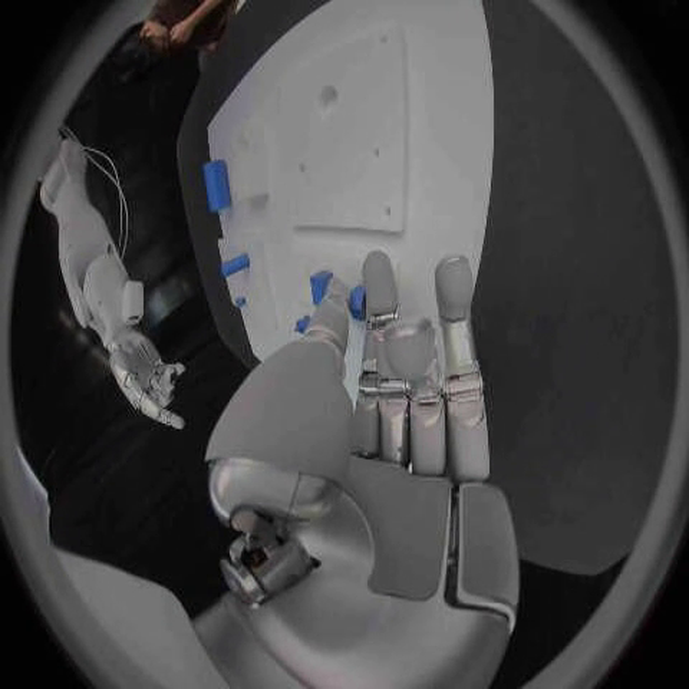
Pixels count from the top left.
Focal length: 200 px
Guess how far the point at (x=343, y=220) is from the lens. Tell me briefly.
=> 0.128 m, roughly.
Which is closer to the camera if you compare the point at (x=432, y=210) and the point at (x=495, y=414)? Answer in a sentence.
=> Pretty sure it's the point at (x=432, y=210).
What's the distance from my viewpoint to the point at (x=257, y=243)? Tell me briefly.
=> Around 0.205 m.
